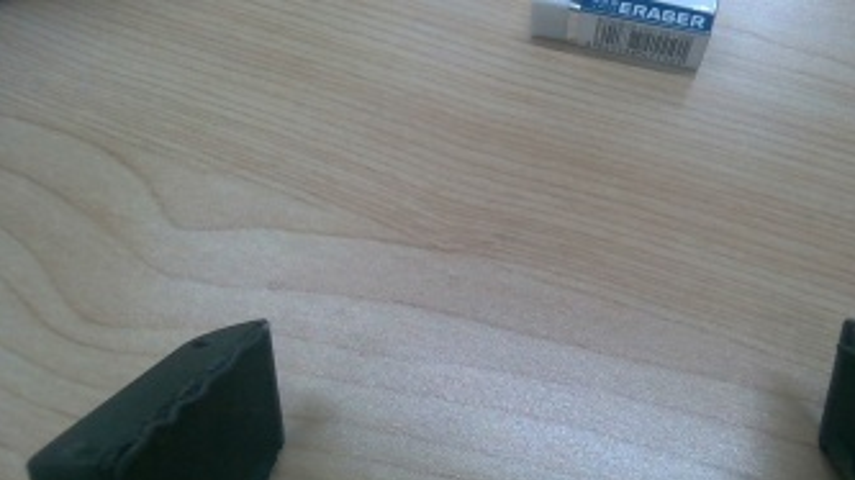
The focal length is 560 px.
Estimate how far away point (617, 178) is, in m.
0.122
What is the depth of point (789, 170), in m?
0.122
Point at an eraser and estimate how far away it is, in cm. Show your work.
Pixel: (625, 26)
Opposite edges: (532, 35), (709, 35)
Span in the image = 709 - 532 = 177 px
Physical span ≈ 4.3 cm
Distance from the camera = focal length × physical span / span in the image = 560 × 4.3 / 177 = 13.6 cm
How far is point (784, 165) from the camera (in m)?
0.123
